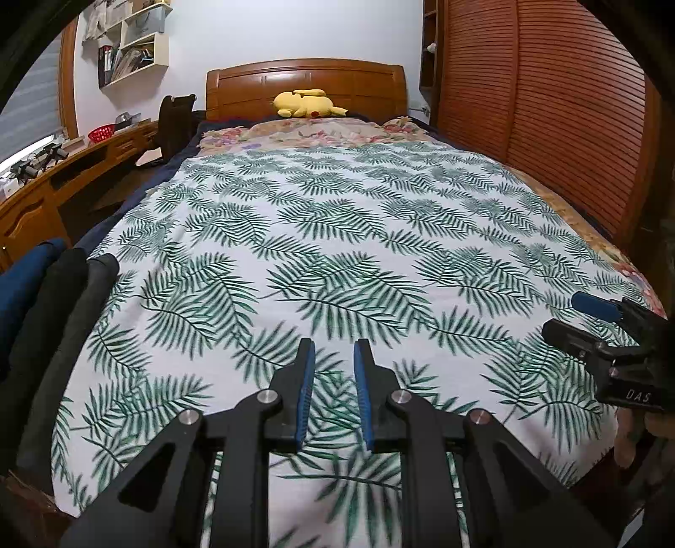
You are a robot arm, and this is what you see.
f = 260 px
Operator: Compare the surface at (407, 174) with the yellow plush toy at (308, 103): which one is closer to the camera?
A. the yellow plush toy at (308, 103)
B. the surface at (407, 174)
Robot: B
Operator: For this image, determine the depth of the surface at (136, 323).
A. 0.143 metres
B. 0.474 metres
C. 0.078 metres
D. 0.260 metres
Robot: D
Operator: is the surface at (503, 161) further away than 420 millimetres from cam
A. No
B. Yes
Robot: B
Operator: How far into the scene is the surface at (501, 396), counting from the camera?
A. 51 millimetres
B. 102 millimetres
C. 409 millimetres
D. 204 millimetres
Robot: D
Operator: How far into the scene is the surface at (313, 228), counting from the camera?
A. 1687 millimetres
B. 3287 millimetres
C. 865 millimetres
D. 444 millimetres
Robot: D
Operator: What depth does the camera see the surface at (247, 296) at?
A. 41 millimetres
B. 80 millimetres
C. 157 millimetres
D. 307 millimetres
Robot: D
